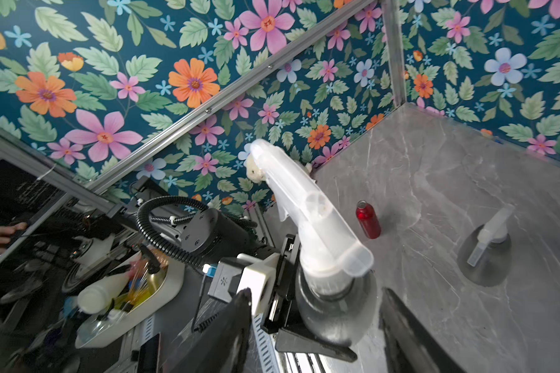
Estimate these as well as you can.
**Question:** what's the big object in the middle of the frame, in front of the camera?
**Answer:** Clear bottle with a white spray head

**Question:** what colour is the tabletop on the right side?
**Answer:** The tabletop is grey.

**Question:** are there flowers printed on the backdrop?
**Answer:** Yes, the backdrop has flowers printed on it.

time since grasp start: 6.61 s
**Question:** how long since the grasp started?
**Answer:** It has been 6.61 s since the grasp started.

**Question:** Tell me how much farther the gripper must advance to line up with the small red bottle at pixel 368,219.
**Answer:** 36.4 cm.

